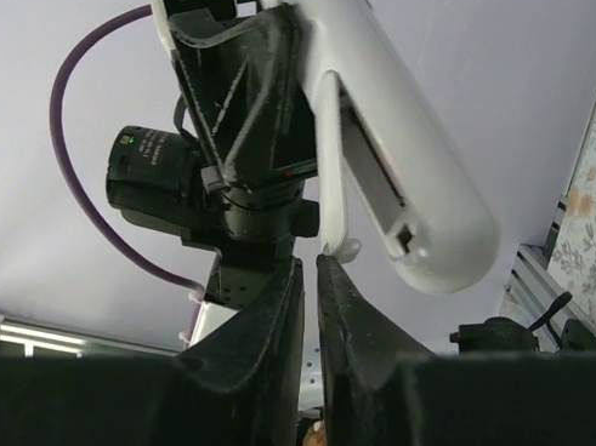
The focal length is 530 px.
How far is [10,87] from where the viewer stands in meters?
0.79

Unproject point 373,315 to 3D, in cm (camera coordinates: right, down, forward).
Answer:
(1.4, 1.7, 9.8)

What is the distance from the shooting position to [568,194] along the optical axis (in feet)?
2.30

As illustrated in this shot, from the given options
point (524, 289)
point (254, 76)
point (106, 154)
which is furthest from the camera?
point (106, 154)

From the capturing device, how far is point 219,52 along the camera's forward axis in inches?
9.35

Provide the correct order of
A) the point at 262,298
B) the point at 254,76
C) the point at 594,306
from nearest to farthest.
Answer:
the point at 262,298 < the point at 254,76 < the point at 594,306

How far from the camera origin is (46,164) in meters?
0.82

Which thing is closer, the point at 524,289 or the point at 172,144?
the point at 172,144

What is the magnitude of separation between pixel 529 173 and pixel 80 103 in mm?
670

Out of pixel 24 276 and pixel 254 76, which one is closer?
pixel 254 76

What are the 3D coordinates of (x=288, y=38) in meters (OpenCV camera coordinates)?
(-0.003, -0.062, 0.172)

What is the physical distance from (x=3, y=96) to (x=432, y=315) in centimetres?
74.2

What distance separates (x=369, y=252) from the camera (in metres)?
0.81

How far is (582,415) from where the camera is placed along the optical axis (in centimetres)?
3.2

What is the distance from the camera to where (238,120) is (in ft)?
0.74

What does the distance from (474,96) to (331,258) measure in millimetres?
668

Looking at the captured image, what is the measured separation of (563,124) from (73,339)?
0.84 meters

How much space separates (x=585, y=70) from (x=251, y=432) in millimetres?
787

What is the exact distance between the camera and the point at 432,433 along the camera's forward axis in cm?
3.5

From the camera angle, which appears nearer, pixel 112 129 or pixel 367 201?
pixel 367 201

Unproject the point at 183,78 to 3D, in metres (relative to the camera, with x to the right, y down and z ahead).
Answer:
(-0.058, -0.074, 0.267)

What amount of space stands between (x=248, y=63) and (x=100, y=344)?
802 millimetres

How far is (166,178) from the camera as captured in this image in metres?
0.32
